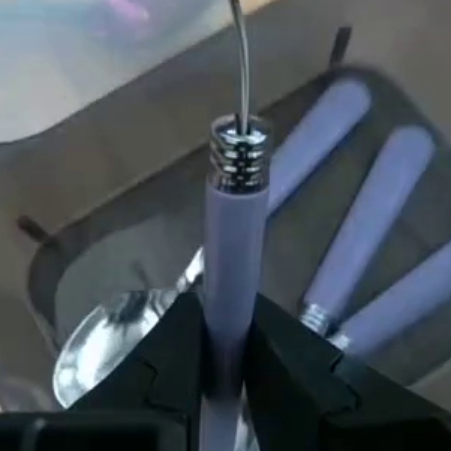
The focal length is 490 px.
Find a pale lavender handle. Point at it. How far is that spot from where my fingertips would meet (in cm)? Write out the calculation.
Where the fingertips would meet: pixel (230, 309), depth ≈ 10.9 cm
Pale lavender handle: pixel (403, 158), depth ≈ 18.6 cm
Forward = object depth - fingertip depth = 18.6 - 10.9 = 7.7 cm
Right of the fingertips ≈ 7.4 cm
Down from the fingertips ≈ -4.5 cm
Straight-line distance = √(forward² + right² + down²) = √(7.7² + 7.4² + (-4.5)²) = 11.6 cm
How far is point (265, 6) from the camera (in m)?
0.218
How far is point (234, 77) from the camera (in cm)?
21.1
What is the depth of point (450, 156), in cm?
19.0
